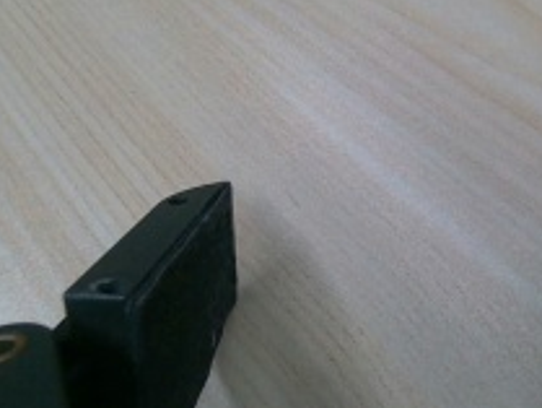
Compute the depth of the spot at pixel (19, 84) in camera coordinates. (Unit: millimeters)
That's 141 mm.
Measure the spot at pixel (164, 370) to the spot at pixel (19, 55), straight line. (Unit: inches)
Somewhere around 4.2 in.
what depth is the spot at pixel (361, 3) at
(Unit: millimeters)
The depth is 138 mm.
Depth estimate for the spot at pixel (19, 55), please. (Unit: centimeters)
14.6 cm.
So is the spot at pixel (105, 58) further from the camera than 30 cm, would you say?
No
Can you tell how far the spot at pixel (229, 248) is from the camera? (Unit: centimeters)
The depth is 9.0 cm.
